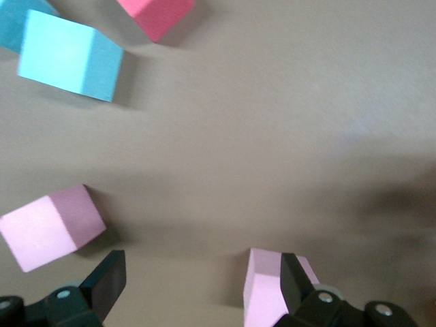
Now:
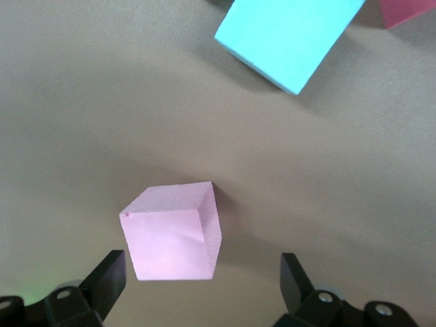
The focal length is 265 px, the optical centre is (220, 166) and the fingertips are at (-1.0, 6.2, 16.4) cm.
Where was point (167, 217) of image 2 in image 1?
[30, 211]
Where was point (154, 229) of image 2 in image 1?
[24, 224]
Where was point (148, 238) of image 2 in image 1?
[22, 232]
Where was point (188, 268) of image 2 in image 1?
[58, 247]
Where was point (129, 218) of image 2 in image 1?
[3, 220]
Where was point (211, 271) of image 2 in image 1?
[76, 244]
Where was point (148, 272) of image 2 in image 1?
[31, 262]
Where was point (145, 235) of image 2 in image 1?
[19, 230]
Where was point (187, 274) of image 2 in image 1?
[58, 253]
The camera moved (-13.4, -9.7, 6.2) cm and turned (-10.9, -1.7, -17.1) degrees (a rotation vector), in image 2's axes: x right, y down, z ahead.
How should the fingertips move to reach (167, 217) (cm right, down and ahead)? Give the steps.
Match in image 1: (30, 211)
Lens distortion: small
Corrected for the turn = (30, 211) rotated by (10.9, 1.7, 17.1) degrees = (43, 105)
Parallax in x = 43 − 167 = -124 px
Pixels from centre = 43 − 220 = -177 px
Depth = (focal length × move right − pixels from centre × move ahead) ÷ parallax = (265 × (-13.4) − (-177) × 6.2) ÷ (-124) = (-3551 − (-1097.4)) ÷ (-124) = -2453.6 ÷ (-124) = 19.8 cm
Right of the camera = (x − centre x) × depth ÷ focal length = (167 − 220) × 19.8 ÷ 265 = -4.0 cm
Down from the camera = (y − centre y) × depth ÷ focal length = (217 − 166) × 19.8 ÷ 265 = 3.8 cm
Offset = (right, down, depth) − fingertips = (-4.0, 3.8, 19.8) − (-1.0, 6.2, 16.4) = (-3.0, -2.4, 3.4) cm
Would the fingertips close on that exact spot? no
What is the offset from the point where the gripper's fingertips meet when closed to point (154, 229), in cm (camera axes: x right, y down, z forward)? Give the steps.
Match in image 1: (24, 224)
Lens distortion: small
Corrected for the turn = (24, 224) rotated by (10.9, 1.7, 17.1) degrees = (36, 116)
Parallax in x = 36 − 154 = -118 px
Pixels from centre = 36 − 220 = -184 px
Depth = (focal length × move right − pixels from centre × move ahead) ÷ parallax = (265 × (-13.4) − (-184) × 6.2) ÷ (-118) = (-3551 − (-1140.8)) ÷ (-118) = -2410.2 ÷ (-118) = 20.4 cm
Right of the camera = (x − centre x) × depth ÷ focal length = (154 − 220) × 20.4 ÷ 265 = -5.1 cm
Down from the camera = (y − centre y) × depth ÷ focal length = (229 − 166) × 20.4 ÷ 265 = 4.8 cm
Offset = (right, down, depth) − fingertips = (-5.1, 4.8, 20.4) − (-1.0, 6.2, 16.4) = (-4.1, -1.4, 4.0) cm
Would the fingertips close on that exact spot? no
